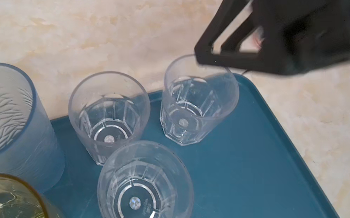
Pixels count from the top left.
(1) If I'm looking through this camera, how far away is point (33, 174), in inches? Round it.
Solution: 8
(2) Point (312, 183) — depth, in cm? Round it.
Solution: 35
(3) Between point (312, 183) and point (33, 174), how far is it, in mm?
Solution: 338
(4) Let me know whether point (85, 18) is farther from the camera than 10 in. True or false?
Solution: True
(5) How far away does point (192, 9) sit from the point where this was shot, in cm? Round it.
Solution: 47
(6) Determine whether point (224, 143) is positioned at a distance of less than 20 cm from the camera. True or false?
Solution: False
